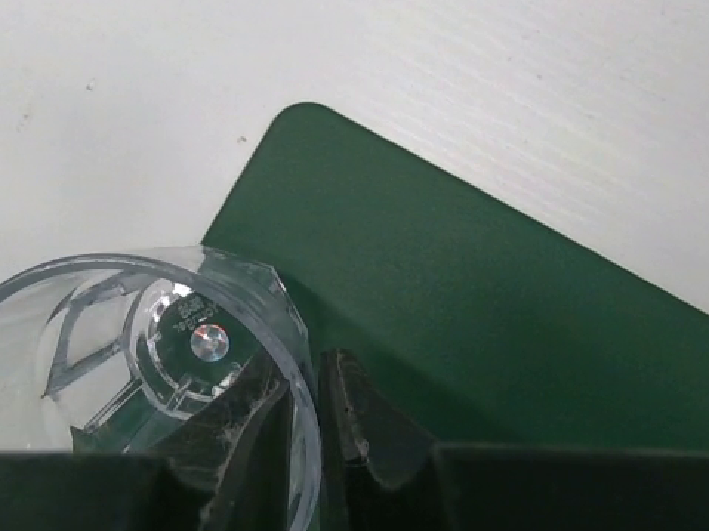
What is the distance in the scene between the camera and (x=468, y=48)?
209mm

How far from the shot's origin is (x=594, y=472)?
0.03m

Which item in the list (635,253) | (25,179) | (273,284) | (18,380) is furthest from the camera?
(25,179)

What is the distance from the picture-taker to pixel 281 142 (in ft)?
0.71

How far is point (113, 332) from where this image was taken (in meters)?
0.17

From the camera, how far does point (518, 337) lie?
0.633 feet

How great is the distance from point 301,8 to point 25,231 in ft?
0.48

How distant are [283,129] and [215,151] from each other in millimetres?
28

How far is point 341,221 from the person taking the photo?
0.688ft

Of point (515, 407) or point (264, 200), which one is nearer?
point (515, 407)

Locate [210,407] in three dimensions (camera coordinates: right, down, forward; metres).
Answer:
(-0.024, 0.024, 0.097)

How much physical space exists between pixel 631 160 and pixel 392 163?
0.252ft

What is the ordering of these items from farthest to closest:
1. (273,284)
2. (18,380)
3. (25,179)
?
(25,179), (273,284), (18,380)

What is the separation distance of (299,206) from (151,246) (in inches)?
2.45

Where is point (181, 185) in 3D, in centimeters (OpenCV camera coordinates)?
(-6.8, -3.1, 22.5)

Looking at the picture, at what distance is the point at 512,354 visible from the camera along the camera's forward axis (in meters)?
0.19

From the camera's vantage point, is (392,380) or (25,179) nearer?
(392,380)

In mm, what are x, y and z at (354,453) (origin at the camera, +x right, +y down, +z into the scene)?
(0, 26, 79)

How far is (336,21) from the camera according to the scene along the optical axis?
22.0 cm

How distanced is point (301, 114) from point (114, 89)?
0.273 feet

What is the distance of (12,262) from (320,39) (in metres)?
0.16

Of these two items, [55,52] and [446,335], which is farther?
[55,52]

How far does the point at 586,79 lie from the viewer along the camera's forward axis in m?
0.20
